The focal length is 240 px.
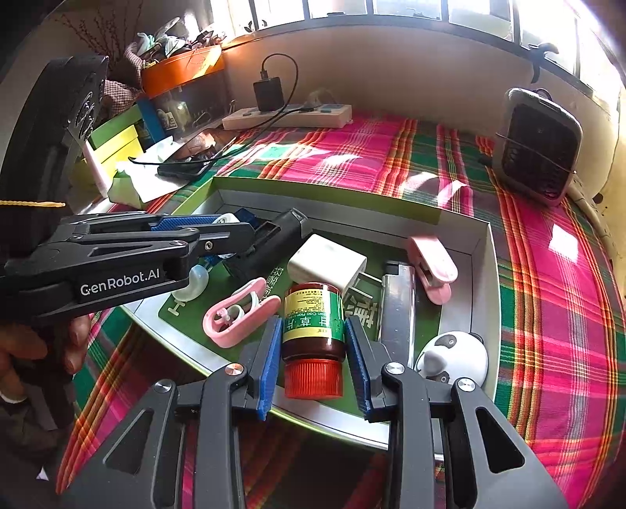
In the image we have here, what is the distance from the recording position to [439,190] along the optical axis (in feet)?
0.714

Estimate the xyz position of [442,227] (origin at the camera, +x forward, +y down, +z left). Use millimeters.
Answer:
(154, -26, -94)

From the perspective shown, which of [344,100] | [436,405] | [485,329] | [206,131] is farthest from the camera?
[344,100]

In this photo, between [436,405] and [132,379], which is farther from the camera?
[132,379]

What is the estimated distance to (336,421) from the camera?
0.345 ft

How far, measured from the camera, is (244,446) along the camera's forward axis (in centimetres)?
10.0

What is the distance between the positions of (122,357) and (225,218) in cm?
14.2

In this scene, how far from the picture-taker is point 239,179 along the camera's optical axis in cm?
20.3

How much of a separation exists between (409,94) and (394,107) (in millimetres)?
43

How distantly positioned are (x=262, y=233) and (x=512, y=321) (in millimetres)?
193

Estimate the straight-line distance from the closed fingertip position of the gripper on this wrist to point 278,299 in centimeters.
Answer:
2.9

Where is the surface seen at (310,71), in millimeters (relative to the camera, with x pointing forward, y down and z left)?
(398, -411, 2)

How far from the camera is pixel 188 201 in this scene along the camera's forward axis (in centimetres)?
19.3

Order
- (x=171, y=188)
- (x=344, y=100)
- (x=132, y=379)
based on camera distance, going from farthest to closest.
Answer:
(x=344, y=100) → (x=171, y=188) → (x=132, y=379)

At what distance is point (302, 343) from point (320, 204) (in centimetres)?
11.9

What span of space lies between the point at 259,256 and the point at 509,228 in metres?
0.234

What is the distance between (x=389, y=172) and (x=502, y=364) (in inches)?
8.66

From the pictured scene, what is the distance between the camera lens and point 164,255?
0.076 metres

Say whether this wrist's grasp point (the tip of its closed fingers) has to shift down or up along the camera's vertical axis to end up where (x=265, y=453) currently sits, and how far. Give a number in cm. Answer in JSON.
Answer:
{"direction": "down", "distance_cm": 6.5}

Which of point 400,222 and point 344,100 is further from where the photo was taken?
point 344,100

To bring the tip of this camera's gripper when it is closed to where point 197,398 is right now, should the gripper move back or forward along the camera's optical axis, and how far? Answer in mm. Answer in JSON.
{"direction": "back", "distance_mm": 63}

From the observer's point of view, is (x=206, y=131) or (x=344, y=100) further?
(x=344, y=100)

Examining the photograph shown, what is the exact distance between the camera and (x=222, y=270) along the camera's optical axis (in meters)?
0.179

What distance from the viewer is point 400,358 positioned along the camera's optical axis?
11.3 centimetres

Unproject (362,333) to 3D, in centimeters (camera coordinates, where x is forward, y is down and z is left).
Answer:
(10.2, 3.1, -2.2)

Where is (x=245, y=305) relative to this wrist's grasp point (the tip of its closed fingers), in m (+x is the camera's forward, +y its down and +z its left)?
(0.013, -0.010, 0.041)

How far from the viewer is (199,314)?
0.155 metres
